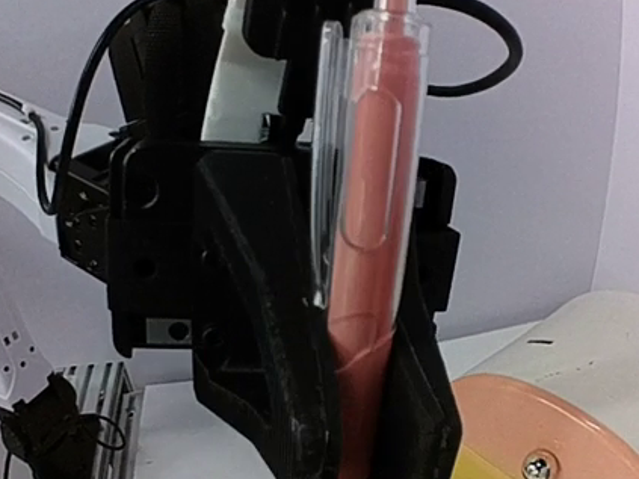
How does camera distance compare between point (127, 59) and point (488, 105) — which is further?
point (488, 105)

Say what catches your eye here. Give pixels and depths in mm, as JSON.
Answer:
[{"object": "pen", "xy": [373, 165], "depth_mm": 70}]

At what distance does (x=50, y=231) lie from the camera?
0.26m

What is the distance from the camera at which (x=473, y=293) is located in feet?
2.46

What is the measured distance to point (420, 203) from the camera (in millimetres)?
155

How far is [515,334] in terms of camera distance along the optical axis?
74.3 centimetres

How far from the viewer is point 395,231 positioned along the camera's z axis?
0.07 metres

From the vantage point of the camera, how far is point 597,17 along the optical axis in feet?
1.99

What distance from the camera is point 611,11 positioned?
0.60 metres

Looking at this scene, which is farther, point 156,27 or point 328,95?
point 156,27

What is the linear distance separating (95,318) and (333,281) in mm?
664

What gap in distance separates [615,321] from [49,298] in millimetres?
652

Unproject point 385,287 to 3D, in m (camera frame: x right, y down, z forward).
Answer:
(0.010, 0.007, 0.076)

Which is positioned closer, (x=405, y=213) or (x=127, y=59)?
(x=405, y=213)

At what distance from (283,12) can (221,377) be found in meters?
0.09

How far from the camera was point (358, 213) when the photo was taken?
7.2 centimetres

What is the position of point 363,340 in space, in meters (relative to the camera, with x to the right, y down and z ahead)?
(0.006, 0.015, 0.077)

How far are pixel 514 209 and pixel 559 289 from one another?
18.9cm
